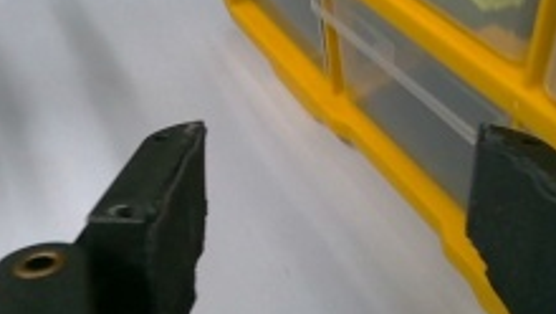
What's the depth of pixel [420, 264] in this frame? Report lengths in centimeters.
26.4

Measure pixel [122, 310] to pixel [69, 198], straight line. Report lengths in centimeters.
27.5

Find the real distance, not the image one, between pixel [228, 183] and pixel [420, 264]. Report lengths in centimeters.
11.4

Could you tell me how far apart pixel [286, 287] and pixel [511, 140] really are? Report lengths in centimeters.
19.1

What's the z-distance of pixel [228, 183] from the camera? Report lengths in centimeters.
31.5

